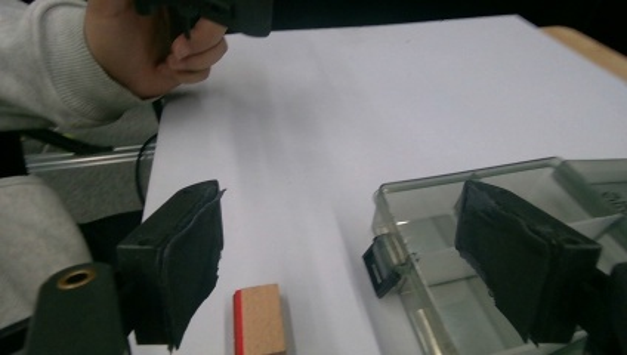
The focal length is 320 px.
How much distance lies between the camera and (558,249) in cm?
6.2

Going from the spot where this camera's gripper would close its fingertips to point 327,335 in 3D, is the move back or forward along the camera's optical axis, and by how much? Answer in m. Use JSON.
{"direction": "forward", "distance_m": 0.060}

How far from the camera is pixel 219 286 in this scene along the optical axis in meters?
0.189

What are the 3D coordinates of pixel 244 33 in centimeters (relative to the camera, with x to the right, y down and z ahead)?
(-3.7, -7.9, 17.6)

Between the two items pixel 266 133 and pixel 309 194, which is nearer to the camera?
pixel 309 194

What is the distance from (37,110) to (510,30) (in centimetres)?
57.0

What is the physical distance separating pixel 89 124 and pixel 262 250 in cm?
23.1

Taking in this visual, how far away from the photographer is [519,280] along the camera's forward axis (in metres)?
0.072

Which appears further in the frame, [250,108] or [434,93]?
[434,93]

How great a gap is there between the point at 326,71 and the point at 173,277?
12.91 inches

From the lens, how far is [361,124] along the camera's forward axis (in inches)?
11.69

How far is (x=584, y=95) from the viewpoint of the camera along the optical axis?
34.1 cm

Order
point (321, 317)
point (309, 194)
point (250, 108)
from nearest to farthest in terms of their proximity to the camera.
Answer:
point (321, 317) < point (309, 194) < point (250, 108)

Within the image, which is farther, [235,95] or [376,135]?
[235,95]

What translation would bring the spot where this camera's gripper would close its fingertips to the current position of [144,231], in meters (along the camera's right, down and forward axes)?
(-0.044, 0.005, -0.046)

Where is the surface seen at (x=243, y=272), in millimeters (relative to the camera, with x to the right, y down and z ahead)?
(-42, 58, 195)

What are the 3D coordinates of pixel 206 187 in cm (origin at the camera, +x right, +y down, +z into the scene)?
(-2.9, 0.3, 8.7)

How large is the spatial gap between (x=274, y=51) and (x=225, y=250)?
0.891 feet

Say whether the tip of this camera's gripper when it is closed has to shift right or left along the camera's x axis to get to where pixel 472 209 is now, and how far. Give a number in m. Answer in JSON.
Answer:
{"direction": "right", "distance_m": 0.036}

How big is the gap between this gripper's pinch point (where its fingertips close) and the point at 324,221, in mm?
113

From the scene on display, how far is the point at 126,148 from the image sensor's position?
4.207 feet

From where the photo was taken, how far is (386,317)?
179 millimetres

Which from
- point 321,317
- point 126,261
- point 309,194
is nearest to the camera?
point 126,261

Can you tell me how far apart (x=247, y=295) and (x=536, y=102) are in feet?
1.110

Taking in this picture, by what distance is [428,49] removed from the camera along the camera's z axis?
0.404m

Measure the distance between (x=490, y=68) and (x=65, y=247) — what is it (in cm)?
46.1

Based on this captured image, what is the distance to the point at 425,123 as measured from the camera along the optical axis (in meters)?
0.300
